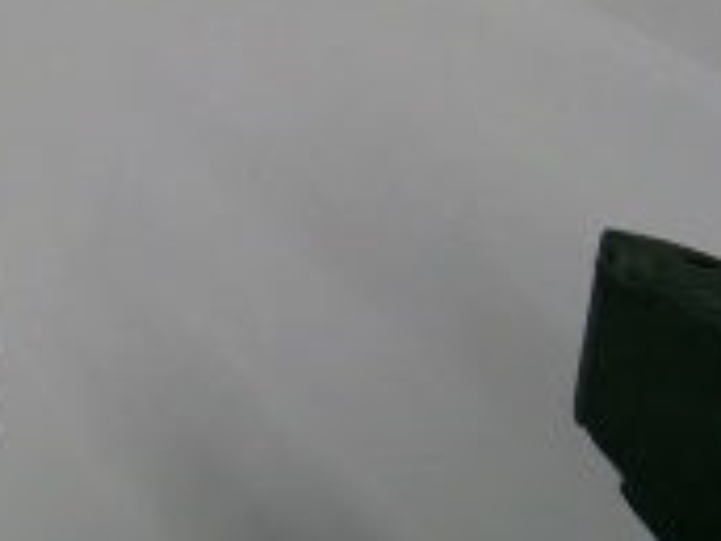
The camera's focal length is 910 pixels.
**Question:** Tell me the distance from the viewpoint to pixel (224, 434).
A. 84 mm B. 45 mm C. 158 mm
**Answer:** C. 158 mm

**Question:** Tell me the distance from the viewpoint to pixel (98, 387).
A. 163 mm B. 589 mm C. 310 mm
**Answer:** A. 163 mm

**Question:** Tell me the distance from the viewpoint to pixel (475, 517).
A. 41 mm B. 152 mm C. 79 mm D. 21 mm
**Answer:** B. 152 mm

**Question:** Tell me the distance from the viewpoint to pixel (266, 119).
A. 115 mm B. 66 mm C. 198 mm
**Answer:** C. 198 mm

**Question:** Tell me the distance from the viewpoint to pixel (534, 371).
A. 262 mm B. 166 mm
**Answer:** B. 166 mm

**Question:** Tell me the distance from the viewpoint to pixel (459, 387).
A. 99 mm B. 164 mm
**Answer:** B. 164 mm

